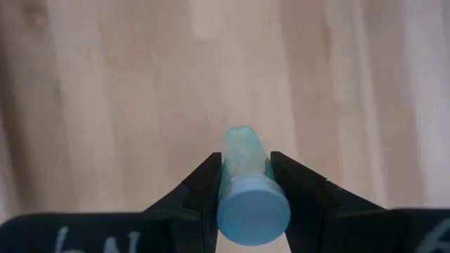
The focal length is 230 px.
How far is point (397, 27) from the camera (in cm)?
25.2
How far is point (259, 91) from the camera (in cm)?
24.2
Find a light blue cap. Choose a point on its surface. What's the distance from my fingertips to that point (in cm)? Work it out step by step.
Where the fingertips would meet: at (248, 163), depth ≈ 10.9 cm
Light blue cap: at (254, 211), depth ≈ 7.3 cm
Forward = object depth − fingertip depth = 7.3 − 10.9 = -3.6 cm
Right of the fingertips ≈ -0.1 cm
Down from the fingertips ≈ 1.0 cm
Total distance = √(forward² + right² + down²) = √((-3.6)² + (-0.1)² + 1.0²) = 3.7 cm
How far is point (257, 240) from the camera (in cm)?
7.7
